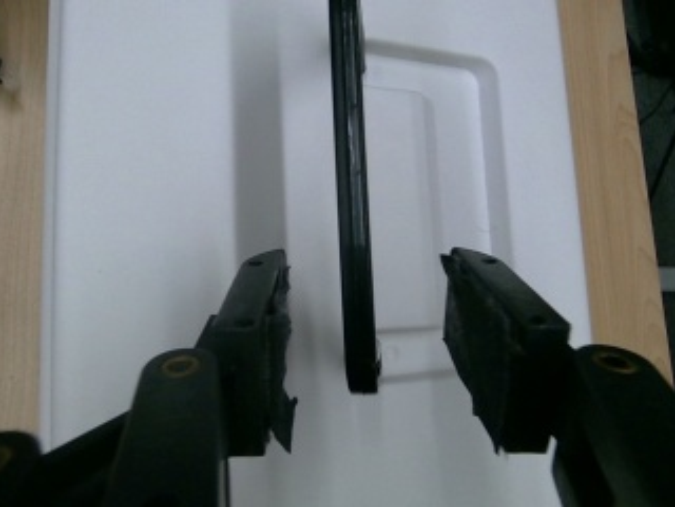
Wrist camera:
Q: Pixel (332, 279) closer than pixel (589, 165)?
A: Yes
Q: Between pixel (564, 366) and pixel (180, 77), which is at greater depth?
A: Pixel (180, 77)
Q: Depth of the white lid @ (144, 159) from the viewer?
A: Approx. 18.7 cm
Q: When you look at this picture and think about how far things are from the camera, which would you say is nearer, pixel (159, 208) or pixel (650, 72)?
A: Pixel (159, 208)
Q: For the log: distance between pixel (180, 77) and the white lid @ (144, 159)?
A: Approx. 4.0 cm
